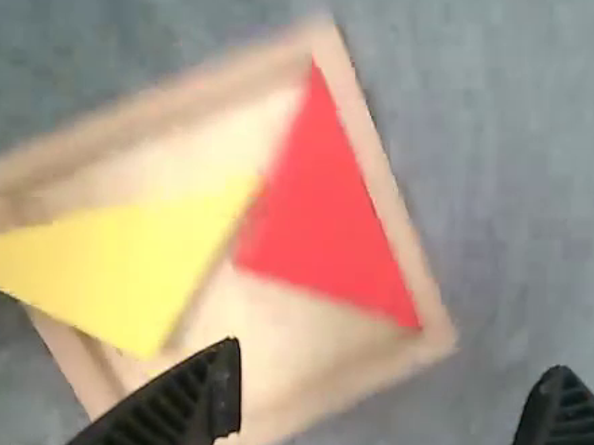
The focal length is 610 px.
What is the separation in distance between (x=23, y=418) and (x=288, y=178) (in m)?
0.115

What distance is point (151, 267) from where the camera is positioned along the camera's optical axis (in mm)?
186

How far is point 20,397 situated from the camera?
0.191 metres

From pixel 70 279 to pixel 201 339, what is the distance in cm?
4.7

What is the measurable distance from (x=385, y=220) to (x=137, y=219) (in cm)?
8.0

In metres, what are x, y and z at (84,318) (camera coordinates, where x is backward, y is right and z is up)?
(-0.182, -0.064, -0.029)

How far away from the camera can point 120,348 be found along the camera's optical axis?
195mm

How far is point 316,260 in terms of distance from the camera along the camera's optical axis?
0.199 meters

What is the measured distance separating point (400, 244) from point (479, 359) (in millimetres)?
58

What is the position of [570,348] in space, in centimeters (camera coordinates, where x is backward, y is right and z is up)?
(-23.3, 10.4, -4.8)

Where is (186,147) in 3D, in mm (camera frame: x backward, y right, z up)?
(-193, -35, 24)

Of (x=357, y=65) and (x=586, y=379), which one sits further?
(x=586, y=379)

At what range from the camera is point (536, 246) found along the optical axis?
225 millimetres

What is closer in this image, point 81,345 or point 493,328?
point 81,345

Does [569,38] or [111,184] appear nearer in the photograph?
[111,184]

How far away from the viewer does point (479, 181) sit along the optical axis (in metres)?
0.217

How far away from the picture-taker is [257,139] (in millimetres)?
197

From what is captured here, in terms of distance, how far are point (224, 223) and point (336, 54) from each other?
2.46 inches

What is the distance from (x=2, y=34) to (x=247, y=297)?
10.8 centimetres

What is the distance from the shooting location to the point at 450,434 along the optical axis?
0.226 metres

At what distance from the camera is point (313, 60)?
0.192 metres
